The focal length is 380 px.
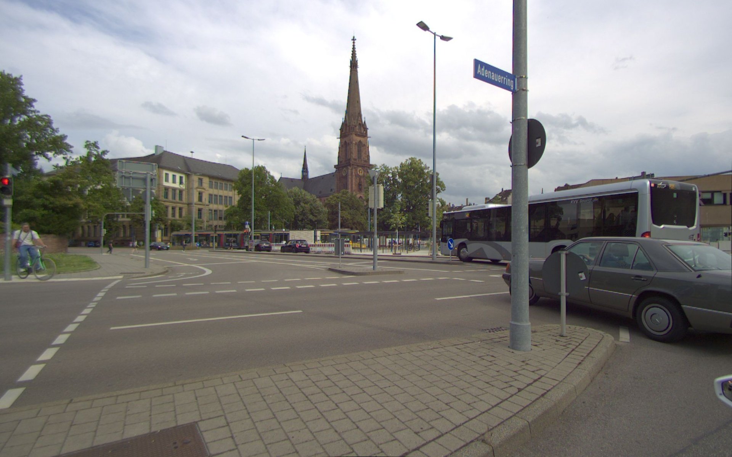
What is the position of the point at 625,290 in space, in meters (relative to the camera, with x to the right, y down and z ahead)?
(3.95, 0.87, 5.77)

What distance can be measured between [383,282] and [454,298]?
2.91m

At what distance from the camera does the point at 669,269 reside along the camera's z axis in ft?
17.3

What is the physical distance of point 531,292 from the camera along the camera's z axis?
790cm

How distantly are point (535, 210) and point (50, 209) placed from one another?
56558 mm

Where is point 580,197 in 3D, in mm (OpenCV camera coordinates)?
(7844, -1214, 13877)

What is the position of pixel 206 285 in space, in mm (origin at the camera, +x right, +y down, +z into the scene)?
(-4333, 1377, 10024)

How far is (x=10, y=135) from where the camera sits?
47.6 metres

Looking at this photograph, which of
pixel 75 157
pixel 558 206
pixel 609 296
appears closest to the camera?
pixel 609 296

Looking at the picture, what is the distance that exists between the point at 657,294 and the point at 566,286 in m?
1.63

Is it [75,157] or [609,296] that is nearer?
[609,296]

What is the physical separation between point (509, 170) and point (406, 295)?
4712 mm

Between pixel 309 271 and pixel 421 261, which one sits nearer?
pixel 309 271

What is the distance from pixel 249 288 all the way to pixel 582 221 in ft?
40.1

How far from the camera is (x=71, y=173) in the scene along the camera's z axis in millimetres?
49685

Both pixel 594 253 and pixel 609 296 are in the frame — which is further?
pixel 594 253

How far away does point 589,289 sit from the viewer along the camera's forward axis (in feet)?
21.0

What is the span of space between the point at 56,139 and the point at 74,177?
5753 mm

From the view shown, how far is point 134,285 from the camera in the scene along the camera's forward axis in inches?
387

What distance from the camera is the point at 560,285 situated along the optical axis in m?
5.17

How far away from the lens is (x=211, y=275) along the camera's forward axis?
44.0ft

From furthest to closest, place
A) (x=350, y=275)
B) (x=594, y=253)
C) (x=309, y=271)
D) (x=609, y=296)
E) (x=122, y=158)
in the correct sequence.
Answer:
(x=122, y=158), (x=309, y=271), (x=350, y=275), (x=594, y=253), (x=609, y=296)

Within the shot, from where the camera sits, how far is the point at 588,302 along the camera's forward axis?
21.3 feet
